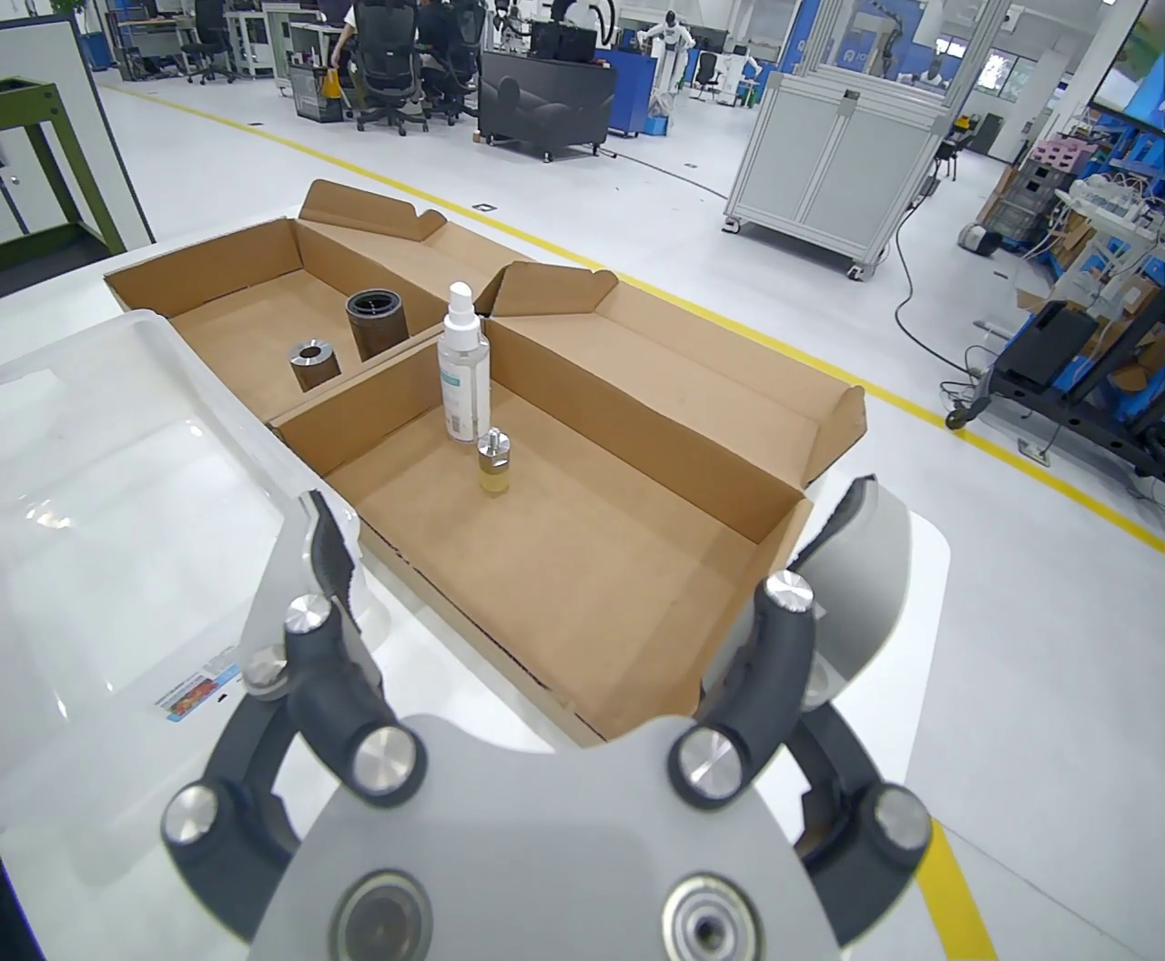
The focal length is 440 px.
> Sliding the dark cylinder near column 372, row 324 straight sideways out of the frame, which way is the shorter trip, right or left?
left
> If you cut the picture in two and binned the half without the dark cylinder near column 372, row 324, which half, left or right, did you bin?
right
